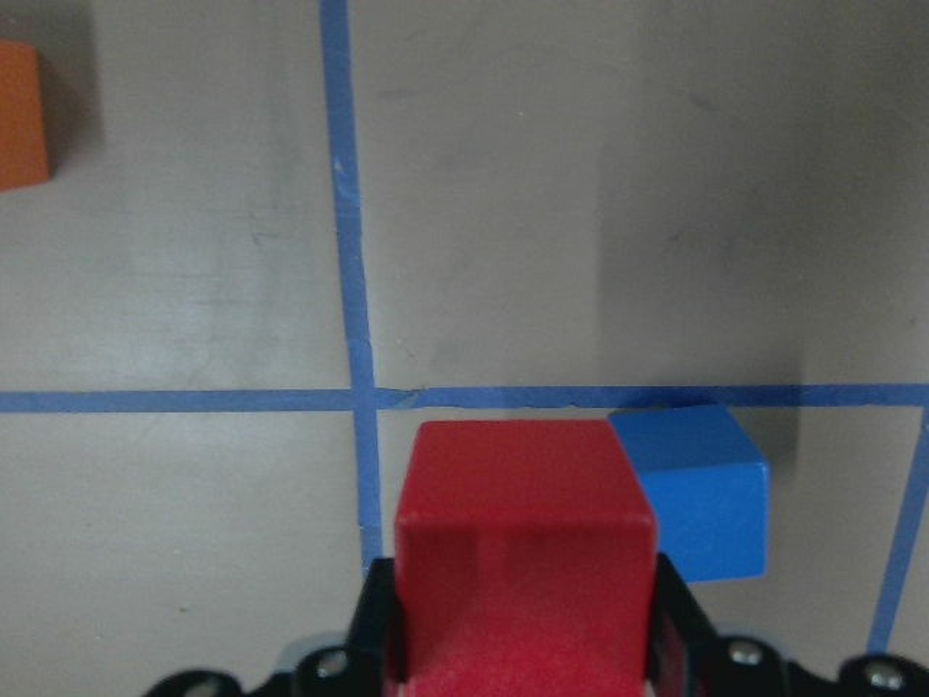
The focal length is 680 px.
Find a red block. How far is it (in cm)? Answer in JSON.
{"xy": [527, 522], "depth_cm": 12.9}
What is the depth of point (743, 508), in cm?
23.7
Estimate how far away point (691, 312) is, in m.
0.266
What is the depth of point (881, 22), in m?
0.230
